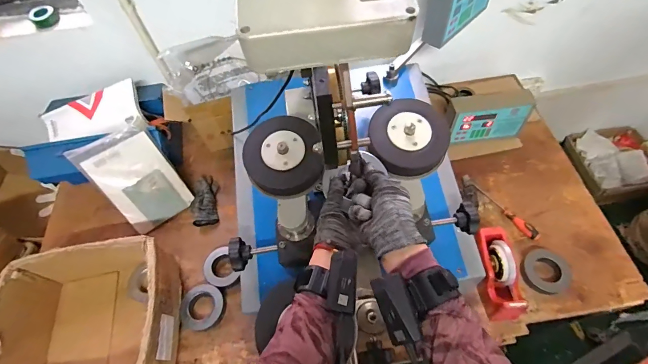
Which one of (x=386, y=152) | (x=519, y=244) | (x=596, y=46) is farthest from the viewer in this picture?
(x=596, y=46)

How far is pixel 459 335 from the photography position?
1.147 feet

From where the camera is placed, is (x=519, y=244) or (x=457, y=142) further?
(x=457, y=142)

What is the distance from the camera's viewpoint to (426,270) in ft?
1.252

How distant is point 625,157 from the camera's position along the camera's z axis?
4.827 feet

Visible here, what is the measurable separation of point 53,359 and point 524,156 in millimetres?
1322

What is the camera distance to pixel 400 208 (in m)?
0.411

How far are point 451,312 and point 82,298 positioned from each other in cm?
91.5

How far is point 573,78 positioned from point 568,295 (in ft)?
2.837

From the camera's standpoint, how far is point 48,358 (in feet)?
2.607

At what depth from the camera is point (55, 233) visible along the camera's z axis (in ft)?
3.298

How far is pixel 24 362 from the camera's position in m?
0.762

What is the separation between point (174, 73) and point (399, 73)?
23.29 inches

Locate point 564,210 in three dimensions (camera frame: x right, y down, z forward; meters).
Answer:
(0.651, 0.078, 0.929)

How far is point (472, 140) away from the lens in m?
1.035

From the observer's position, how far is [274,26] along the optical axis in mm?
209

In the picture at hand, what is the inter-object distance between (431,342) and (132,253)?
0.809 m

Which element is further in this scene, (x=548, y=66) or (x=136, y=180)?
(x=548, y=66)

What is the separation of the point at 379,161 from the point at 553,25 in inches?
35.95

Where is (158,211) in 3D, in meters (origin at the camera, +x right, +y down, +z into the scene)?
(-0.464, 0.082, 0.965)

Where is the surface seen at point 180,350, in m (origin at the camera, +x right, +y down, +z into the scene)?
(-0.337, 0.397, 0.812)

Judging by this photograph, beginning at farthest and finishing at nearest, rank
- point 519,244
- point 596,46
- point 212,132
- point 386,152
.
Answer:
point 596,46 → point 212,132 → point 519,244 → point 386,152

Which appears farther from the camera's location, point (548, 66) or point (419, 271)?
point (548, 66)
